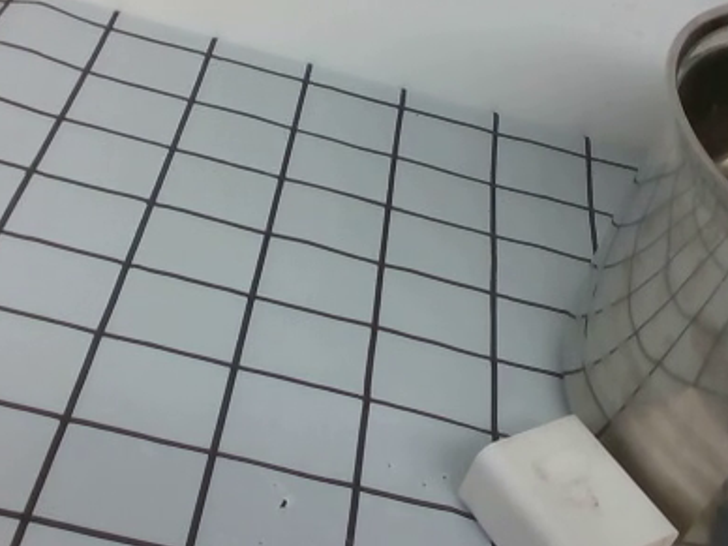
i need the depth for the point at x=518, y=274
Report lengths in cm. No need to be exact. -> about 60 centimeters
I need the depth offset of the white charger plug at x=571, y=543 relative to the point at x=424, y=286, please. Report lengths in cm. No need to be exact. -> about -15 centimeters
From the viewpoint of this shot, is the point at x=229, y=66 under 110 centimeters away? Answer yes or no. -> yes
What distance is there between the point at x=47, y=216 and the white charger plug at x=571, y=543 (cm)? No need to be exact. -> about 27 centimeters
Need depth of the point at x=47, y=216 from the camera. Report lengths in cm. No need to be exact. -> about 51 centimeters
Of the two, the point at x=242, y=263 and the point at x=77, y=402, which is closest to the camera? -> the point at x=77, y=402
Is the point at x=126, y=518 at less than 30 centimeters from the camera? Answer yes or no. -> no
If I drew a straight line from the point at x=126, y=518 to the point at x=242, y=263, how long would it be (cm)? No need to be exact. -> about 16 centimeters
